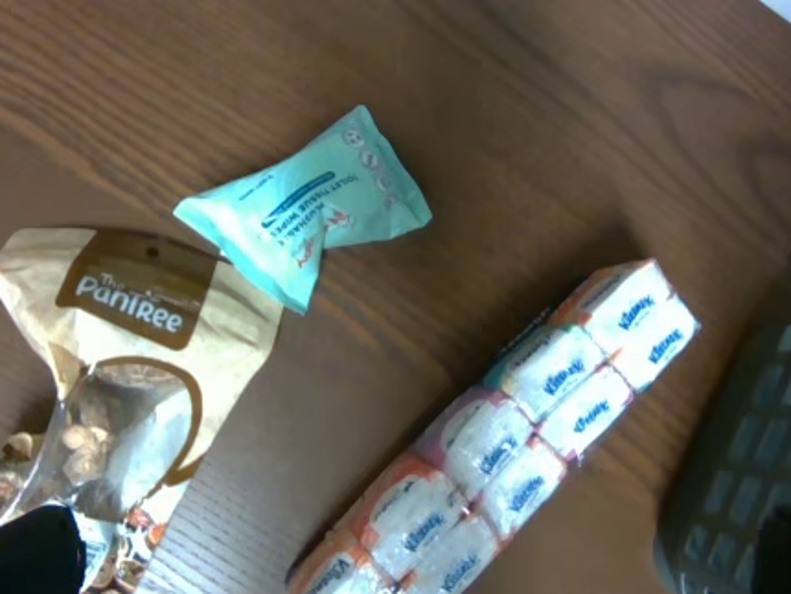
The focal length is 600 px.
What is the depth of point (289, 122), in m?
0.368
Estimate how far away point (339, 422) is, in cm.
36.5
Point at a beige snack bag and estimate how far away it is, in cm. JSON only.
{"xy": [146, 320], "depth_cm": 31.1}
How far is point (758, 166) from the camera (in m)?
0.418
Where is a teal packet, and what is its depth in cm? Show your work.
Position in the image: (337, 199)
Opposite edges: (234, 262), (395, 155)
Size in pixels = √((395 - 234)² + (262 - 155)²) = 193 px
Actual size ≈ 11.4 cm
Distance from the camera = focal length · actual size / size in pixels = 600 · 11.4 / 193 = 35.4 cm
